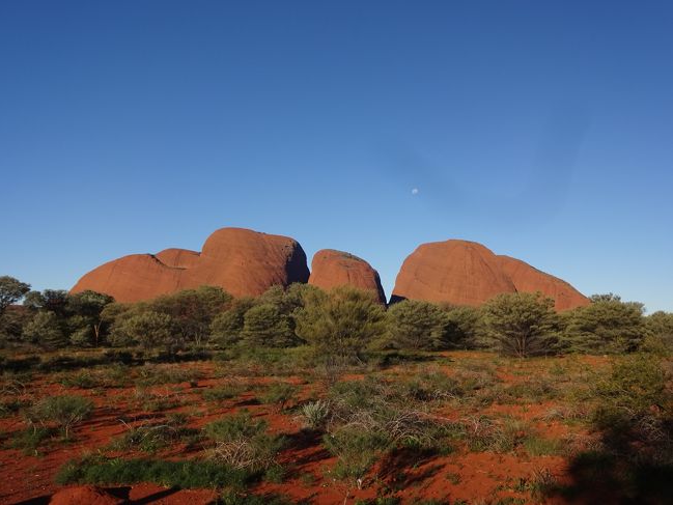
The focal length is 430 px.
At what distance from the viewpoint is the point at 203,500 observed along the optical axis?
20.1ft

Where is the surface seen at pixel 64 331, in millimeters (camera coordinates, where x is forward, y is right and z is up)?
(37464, -23721, -6922)

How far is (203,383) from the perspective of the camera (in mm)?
16629

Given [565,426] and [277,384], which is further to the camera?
[277,384]

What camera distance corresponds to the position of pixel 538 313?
1198 inches

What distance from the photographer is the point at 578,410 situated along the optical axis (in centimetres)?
1003

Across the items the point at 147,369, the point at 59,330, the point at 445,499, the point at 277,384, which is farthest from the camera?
the point at 59,330

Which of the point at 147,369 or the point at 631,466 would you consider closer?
the point at 631,466

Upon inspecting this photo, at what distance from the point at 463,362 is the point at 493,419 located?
46.5 ft

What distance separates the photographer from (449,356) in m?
30.2

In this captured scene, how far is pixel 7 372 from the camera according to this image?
56.3ft

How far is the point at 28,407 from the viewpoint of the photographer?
11743 millimetres

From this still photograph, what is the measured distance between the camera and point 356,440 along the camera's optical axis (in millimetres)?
7434

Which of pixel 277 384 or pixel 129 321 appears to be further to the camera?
pixel 129 321

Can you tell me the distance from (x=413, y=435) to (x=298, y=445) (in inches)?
92.2

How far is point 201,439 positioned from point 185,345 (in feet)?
86.1

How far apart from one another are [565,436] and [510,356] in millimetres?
23590

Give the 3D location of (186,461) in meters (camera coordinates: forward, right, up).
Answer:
(7.34, -2.57, -3.59)

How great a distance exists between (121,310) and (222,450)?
147ft

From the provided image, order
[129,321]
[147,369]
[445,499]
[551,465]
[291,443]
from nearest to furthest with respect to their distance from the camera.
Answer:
1. [445,499]
2. [551,465]
3. [291,443]
4. [147,369]
5. [129,321]

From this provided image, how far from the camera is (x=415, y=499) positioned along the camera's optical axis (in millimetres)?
6064

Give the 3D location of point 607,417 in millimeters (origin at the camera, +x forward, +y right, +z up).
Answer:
(7893, 4973, -3038)

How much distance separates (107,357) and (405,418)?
19933mm
